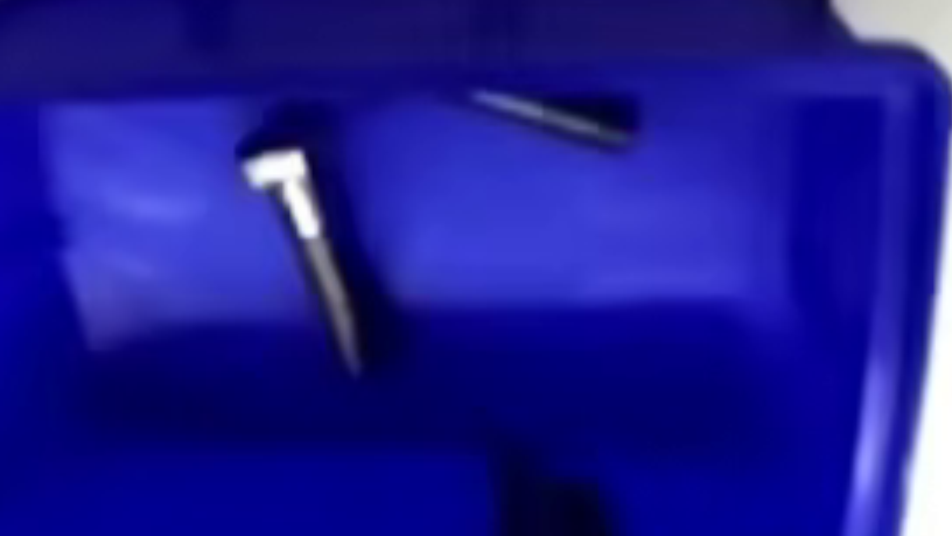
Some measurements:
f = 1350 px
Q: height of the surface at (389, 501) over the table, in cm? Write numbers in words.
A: Two centimetres
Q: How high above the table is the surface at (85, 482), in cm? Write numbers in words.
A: Two centimetres
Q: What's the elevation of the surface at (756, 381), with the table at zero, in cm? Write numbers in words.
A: Zero centimetres
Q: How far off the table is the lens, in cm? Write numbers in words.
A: Twenty-two centimetres
